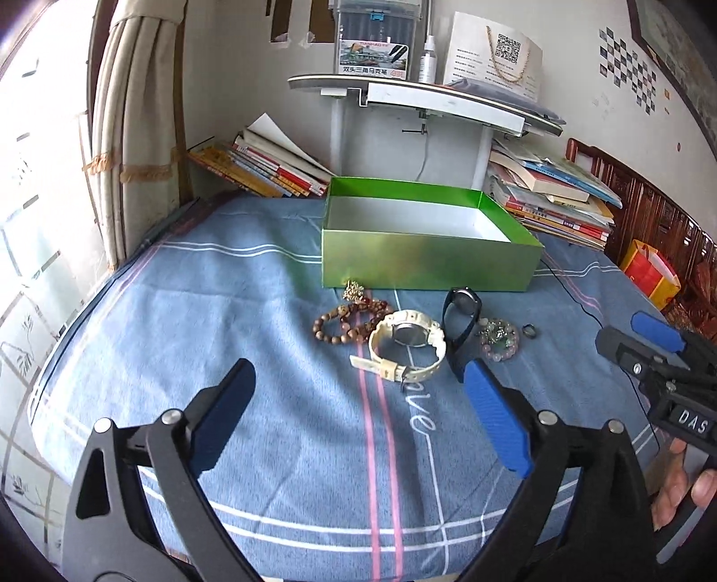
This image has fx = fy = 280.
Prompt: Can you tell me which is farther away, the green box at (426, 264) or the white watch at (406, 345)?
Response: the green box

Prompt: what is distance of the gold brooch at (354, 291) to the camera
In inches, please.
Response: 11.6 in

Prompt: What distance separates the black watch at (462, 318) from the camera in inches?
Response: 11.3 in

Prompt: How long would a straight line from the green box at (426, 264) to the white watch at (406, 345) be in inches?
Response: 3.8 in

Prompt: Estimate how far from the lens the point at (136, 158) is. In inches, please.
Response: 10.7 in

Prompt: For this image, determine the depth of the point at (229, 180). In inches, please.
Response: 19.4 in

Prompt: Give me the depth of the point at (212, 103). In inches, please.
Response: 18.9 in

